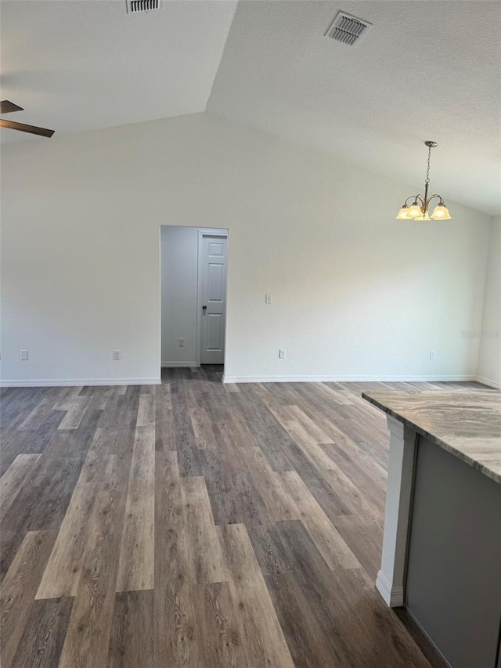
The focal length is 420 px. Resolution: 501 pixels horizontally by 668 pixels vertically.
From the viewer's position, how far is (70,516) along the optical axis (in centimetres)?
250

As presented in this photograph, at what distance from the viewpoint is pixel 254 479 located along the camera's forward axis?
120 inches

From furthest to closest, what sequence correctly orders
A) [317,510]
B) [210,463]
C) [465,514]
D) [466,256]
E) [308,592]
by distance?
1. [466,256]
2. [210,463]
3. [317,510]
4. [308,592]
5. [465,514]

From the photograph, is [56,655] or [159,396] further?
[159,396]

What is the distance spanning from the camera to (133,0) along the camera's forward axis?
2621mm

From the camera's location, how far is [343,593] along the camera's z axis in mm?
1961

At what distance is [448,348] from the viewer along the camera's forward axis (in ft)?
20.5

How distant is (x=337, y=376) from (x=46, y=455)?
12.8 feet

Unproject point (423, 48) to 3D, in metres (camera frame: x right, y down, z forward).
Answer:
(1.14, -1.89, 2.81)

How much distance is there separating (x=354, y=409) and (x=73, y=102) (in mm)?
4227

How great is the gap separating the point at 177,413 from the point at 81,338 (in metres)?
1.79

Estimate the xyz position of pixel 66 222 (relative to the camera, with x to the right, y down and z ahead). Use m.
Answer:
(-2.22, -1.34, 5.12)

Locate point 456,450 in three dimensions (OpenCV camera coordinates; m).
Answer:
(0.67, 0.38, 1.39)

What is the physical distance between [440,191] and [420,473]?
4963 millimetres

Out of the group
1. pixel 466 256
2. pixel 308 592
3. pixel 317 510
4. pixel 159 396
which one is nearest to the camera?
pixel 308 592

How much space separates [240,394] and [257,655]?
3.62m

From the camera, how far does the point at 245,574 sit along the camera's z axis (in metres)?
2.07

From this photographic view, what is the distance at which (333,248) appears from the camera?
18.9 ft

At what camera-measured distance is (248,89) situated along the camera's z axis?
425 centimetres

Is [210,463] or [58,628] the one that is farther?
[210,463]

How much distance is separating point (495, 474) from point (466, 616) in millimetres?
645

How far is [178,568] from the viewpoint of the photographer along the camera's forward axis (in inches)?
82.4

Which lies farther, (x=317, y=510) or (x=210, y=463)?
(x=210, y=463)
